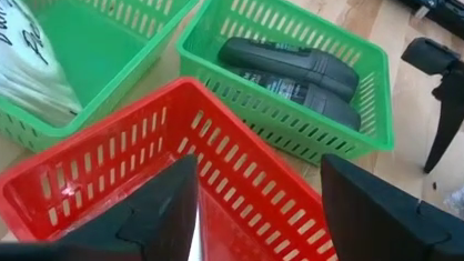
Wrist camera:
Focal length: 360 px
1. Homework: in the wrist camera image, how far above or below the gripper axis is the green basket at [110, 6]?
32 millimeters up.
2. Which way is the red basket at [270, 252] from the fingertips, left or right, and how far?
12 millimeters right.
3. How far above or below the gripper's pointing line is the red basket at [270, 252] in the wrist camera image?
100 millimeters down.
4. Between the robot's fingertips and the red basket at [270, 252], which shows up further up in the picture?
The robot's fingertips.
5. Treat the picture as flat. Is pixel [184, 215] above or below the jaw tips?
Below.
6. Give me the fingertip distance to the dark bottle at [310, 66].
181 millimeters.
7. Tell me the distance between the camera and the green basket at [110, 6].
284 millimeters.
